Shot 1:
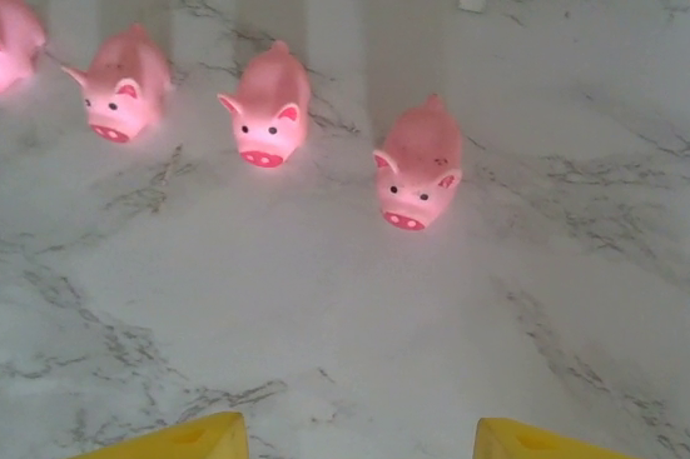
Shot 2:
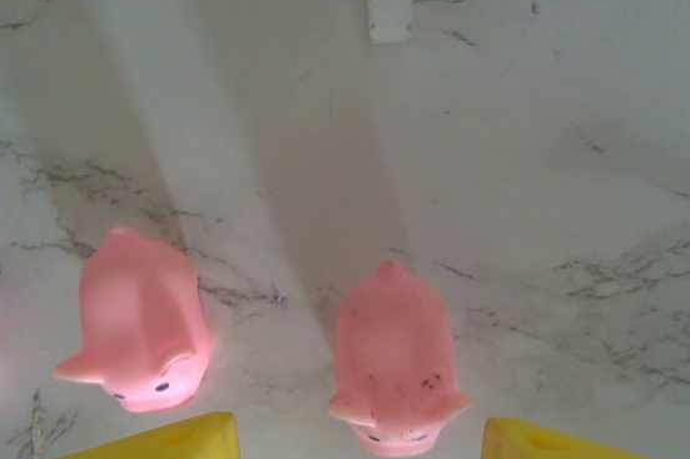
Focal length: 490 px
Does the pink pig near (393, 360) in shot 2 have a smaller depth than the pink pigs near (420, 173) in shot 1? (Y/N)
Y

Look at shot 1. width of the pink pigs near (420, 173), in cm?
3.2 centimetres

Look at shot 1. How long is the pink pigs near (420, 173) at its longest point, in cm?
4.7 centimetres

